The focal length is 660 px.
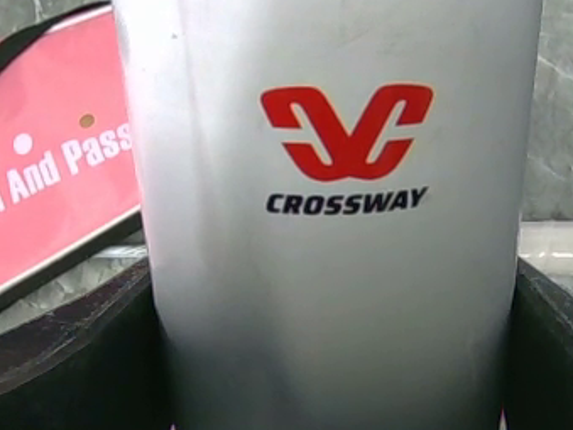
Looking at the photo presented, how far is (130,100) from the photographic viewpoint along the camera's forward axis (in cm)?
9.4

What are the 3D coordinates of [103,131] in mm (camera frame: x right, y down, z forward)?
(-99, -46, 376)

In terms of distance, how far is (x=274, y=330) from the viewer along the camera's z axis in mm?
93

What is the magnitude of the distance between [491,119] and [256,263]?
37 millimetres

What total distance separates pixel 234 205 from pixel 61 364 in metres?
0.03

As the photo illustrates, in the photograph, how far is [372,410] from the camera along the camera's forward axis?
0.10 metres

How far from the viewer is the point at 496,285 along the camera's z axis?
0.332 feet

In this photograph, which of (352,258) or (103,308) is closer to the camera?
(352,258)

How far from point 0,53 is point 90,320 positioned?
1.146ft

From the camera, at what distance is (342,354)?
0.307ft

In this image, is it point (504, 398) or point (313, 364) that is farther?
point (504, 398)

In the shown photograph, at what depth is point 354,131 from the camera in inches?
3.13

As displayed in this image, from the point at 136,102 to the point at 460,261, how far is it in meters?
0.05

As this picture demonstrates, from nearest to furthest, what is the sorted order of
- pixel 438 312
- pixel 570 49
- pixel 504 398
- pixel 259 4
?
pixel 259 4 < pixel 438 312 < pixel 504 398 < pixel 570 49

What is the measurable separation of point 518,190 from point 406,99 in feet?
0.10

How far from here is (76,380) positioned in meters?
0.09

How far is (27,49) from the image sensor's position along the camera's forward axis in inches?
15.78

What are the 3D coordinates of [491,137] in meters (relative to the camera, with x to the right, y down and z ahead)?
(0.028, -0.010, 0.087)

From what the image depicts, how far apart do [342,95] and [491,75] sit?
21mm

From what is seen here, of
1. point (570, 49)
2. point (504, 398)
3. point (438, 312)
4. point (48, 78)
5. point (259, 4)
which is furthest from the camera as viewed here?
point (48, 78)

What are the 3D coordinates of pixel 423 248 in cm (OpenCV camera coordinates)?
(1.9, 0.4, 8.8)

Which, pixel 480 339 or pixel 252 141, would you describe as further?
pixel 480 339

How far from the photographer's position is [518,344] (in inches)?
4.41
